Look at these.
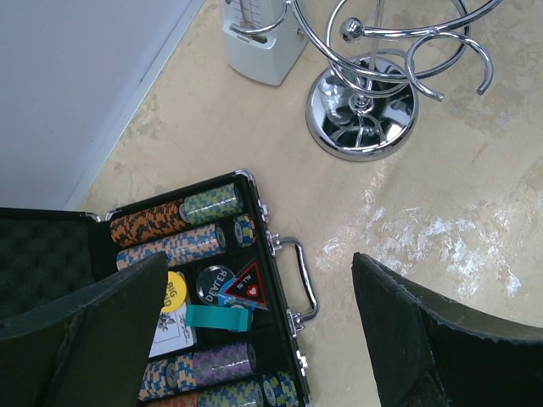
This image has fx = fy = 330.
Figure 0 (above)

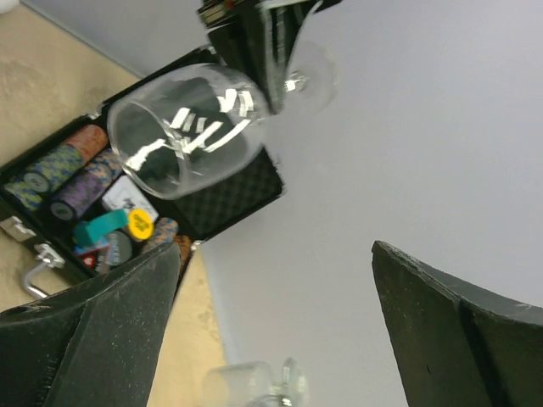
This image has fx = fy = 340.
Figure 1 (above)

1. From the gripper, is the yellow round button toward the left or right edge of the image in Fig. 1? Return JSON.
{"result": "left"}
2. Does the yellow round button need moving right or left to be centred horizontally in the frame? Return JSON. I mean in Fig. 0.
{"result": "right"}
